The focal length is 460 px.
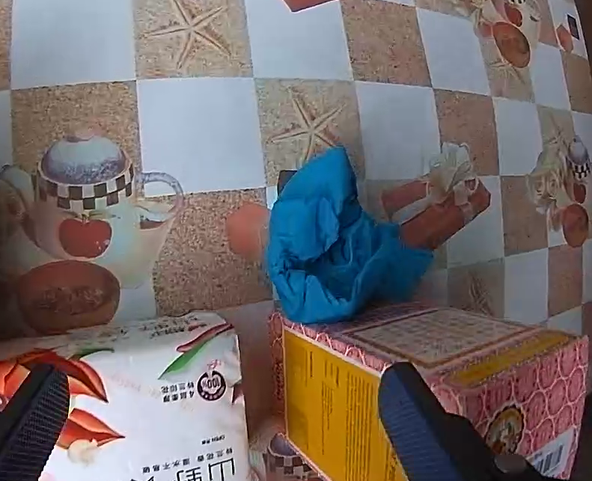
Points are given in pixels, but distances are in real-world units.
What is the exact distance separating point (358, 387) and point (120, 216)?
0.456ft

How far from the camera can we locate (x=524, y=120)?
0.346m

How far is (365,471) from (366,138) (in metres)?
0.189

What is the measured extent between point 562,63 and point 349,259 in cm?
34.2

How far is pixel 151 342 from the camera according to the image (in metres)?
0.172

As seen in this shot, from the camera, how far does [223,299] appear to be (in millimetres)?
241

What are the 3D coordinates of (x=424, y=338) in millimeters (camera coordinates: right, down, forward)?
(52, 38, 174)

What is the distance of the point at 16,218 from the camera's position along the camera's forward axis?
0.634 ft

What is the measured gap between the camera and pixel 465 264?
0.318m

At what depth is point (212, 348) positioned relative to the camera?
178mm

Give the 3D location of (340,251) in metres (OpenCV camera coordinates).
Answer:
(0.022, 0.005, 0.223)

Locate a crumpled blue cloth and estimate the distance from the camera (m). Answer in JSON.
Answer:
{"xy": [332, 253], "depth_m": 0.223}

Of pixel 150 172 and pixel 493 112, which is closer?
pixel 150 172

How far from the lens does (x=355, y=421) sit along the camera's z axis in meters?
0.173

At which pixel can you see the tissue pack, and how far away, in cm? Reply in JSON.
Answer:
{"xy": [123, 426], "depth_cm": 15.8}

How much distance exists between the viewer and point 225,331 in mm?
184

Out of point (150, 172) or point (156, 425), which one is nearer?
point (156, 425)

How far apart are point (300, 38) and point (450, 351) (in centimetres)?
19.5

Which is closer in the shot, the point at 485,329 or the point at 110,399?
the point at 110,399

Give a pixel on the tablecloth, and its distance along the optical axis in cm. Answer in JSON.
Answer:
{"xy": [160, 66], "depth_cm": 22.2}
